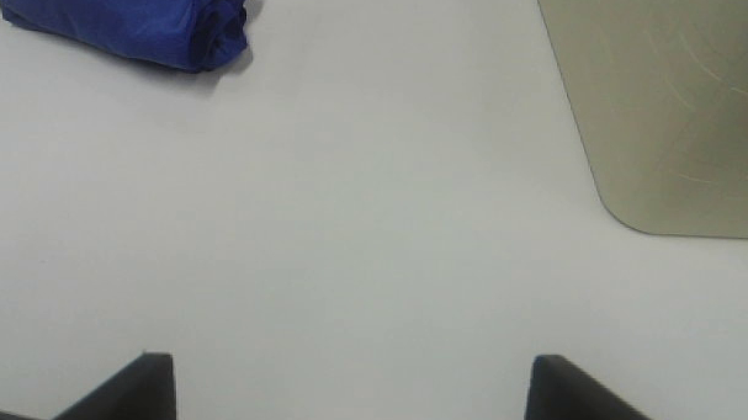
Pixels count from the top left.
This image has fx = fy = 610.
Input: How far apart are the fingertips and the towel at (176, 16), in inches? Leave out the unit.
Output: 15.6
